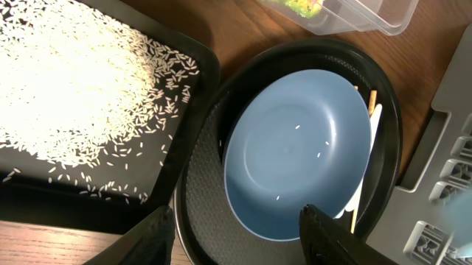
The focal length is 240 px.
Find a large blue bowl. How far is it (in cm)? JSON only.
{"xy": [297, 149], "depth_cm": 31.8}
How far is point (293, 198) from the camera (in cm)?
32.6
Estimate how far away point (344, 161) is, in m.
0.324
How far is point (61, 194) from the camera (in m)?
0.221
